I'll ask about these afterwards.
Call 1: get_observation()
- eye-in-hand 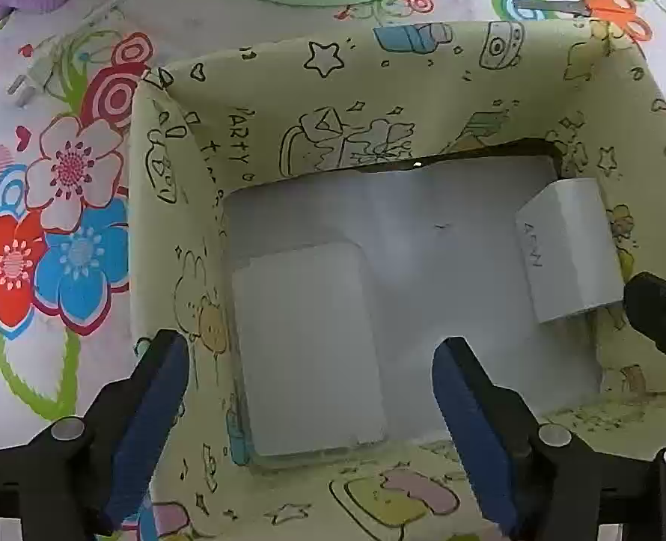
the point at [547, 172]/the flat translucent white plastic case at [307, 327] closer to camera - the flat translucent white plastic case at [307, 327]
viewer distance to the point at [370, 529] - 4 in
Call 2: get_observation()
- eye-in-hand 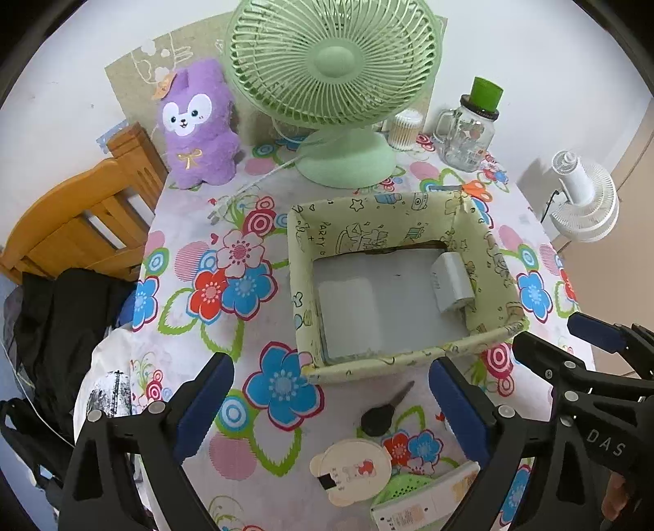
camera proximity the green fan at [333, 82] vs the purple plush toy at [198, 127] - the green fan
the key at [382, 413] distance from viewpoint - 9 in
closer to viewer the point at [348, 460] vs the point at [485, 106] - the point at [348, 460]
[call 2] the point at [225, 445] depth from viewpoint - 9 in
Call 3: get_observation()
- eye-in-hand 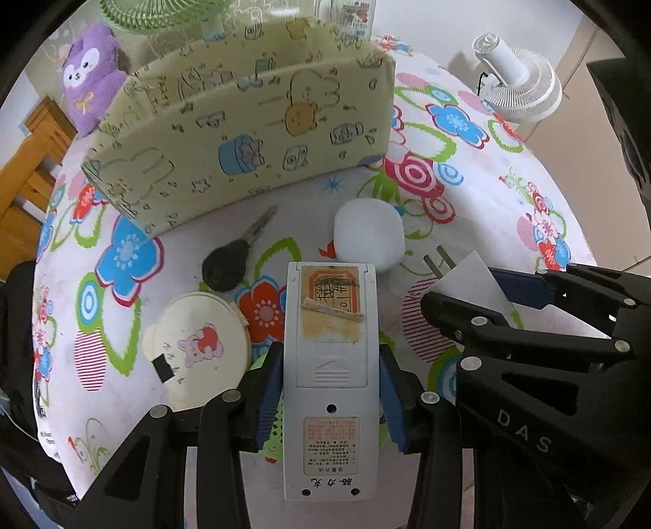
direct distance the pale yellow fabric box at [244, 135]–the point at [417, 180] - 6 in
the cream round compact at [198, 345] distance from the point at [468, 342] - 6 in
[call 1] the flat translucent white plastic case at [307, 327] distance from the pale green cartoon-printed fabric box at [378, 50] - 4 in
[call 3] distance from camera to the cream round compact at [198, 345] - 5 in
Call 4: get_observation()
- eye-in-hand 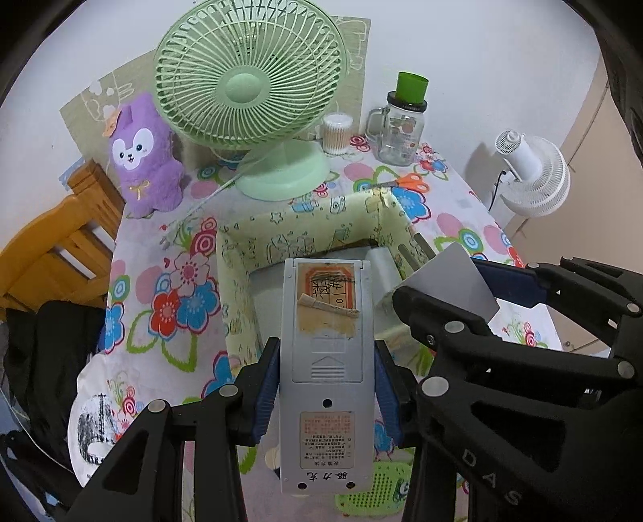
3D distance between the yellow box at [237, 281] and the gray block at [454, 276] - 8 in
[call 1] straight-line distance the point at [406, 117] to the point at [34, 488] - 7 in
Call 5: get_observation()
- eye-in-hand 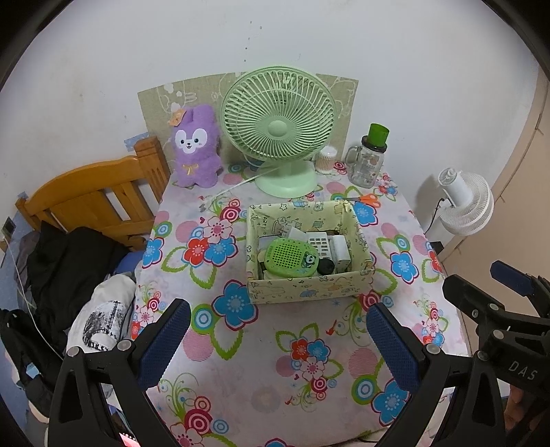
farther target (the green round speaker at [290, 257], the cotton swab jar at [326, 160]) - the cotton swab jar
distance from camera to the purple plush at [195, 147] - 18 in
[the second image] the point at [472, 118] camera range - 12 in
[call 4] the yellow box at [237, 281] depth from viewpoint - 9 in
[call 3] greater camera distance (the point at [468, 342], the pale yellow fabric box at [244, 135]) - the pale yellow fabric box at [244, 135]
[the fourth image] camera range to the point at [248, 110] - 8 in
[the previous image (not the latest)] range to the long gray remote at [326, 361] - 4 in
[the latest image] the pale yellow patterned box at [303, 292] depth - 13 in
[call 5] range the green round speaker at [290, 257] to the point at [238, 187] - 11 in
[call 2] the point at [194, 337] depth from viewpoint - 11 in
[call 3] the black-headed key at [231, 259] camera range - 6 in
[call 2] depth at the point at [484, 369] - 10 in
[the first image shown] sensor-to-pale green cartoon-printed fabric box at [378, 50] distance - 6 in
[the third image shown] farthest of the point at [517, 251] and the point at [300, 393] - the point at [517, 251]
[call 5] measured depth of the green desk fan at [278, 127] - 13 in
